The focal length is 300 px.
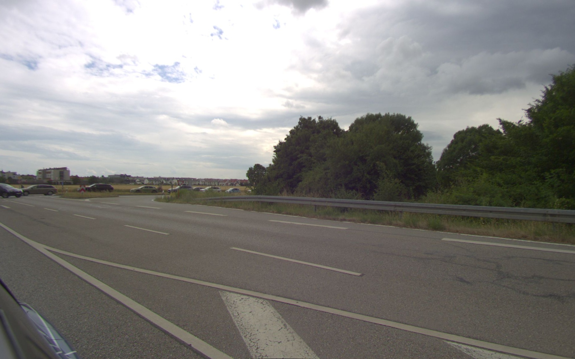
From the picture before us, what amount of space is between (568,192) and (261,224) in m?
12.3

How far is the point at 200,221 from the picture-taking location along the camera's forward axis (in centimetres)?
1151

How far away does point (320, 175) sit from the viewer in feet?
62.4

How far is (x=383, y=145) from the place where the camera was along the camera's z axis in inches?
705

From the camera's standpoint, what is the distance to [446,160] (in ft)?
107

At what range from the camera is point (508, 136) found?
14138 millimetres

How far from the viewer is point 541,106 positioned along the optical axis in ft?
48.2

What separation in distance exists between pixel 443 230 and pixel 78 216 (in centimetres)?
1499

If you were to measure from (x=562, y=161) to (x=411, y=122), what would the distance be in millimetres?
19291

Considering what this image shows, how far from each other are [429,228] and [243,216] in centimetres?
752

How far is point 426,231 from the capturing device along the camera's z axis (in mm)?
8677

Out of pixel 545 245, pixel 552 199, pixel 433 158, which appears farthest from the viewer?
pixel 433 158

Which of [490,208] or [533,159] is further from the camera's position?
[533,159]

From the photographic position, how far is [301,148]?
29.8m

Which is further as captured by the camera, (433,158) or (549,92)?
(433,158)

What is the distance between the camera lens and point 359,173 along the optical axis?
18.2 meters

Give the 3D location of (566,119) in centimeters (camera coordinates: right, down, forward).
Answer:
(1185, -241, 1251)

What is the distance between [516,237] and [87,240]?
1096 cm

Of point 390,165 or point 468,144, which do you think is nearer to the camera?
point 390,165

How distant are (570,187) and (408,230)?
9.14m

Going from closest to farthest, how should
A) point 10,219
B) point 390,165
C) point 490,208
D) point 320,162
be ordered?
1. point 490,208
2. point 10,219
3. point 390,165
4. point 320,162

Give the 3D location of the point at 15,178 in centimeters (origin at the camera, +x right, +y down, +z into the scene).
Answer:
(-4958, 2, 5527)

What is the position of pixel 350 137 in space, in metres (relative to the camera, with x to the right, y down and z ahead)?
(4.95, -2.95, 21.96)
